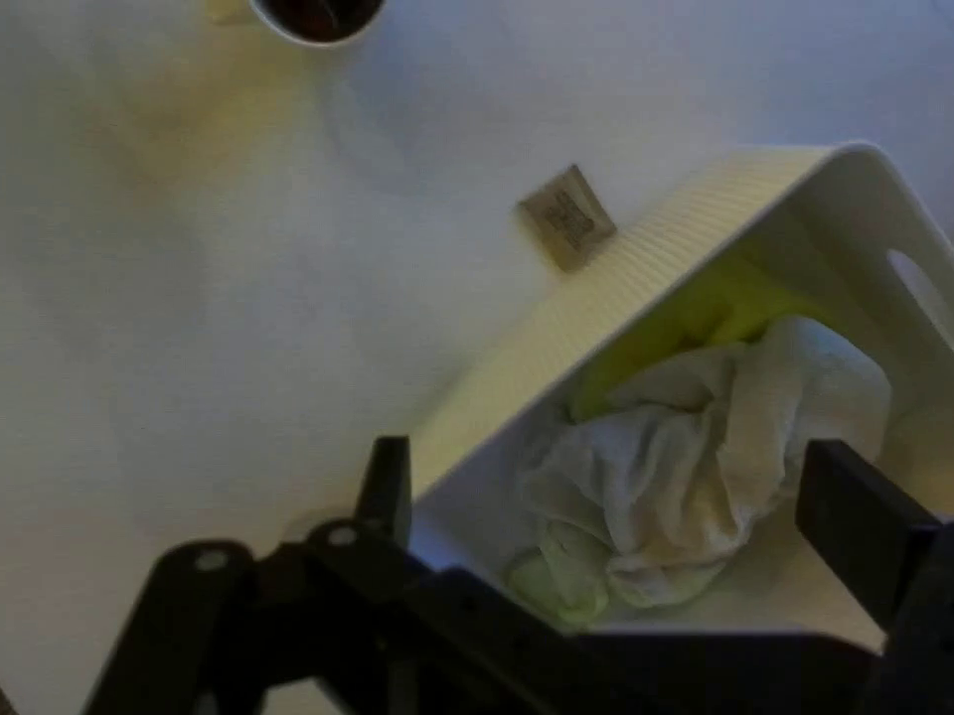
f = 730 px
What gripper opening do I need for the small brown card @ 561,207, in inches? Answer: 2.0 inches
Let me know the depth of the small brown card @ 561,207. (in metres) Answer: 0.528 metres
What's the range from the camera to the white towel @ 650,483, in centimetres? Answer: 54.0 centimetres
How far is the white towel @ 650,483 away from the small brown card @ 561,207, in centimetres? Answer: 21.3 centimetres
